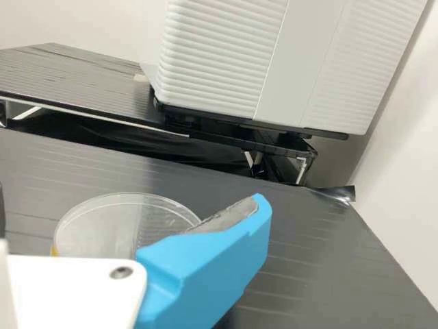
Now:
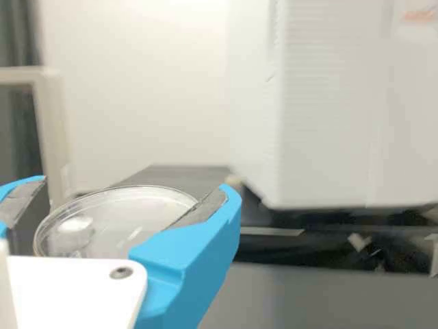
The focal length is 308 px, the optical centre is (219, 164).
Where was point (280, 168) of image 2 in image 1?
[177, 62]
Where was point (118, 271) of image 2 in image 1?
on the gripper
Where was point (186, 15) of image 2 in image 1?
out of view
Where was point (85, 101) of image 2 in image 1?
out of view
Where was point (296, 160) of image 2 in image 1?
[195, 56]
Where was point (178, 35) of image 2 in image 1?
out of view
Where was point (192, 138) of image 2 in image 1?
[108, 23]
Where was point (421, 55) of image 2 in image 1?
out of view
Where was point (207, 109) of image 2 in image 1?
out of view
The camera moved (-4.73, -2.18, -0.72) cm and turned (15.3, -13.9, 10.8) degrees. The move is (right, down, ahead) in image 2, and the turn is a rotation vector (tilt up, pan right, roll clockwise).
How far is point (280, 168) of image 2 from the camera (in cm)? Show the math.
Same point in image 1: (177, 62)
Lens distortion: small
Without the rotation = (177, 62) rotated by (-15.3, 13.9, -10.8) degrees = (242, 150)
Shift in x = 242 - 280 = -38 px
Pixels from centre = 242 - 219 = 23 px
Depth = (focal length * move right - pixels from centre * move ahead) / shift = (308 * (-4.73) - 23 * (-0.72)) / (-38) = (-1456.84 - (-16.56)) / (-38) = -1440.28 / (-38) = 37.9 cm
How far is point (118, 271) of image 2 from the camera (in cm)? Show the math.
Same point in image 1: it moves with the camera, so can't triangulate
Estimated depth ~ 6.9 cm
